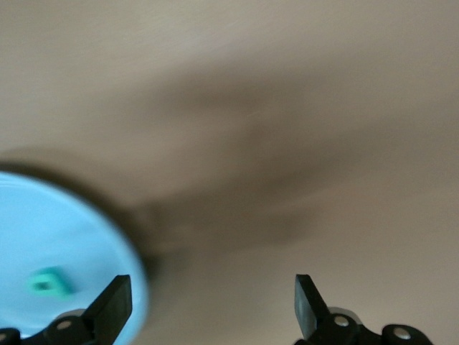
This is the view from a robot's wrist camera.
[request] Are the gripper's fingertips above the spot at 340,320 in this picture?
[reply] Yes
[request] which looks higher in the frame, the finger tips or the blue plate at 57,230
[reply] The blue plate at 57,230
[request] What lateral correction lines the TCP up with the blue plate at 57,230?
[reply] Left by 12.3 cm
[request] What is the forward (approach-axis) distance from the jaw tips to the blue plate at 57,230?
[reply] Approx. 4.8 cm
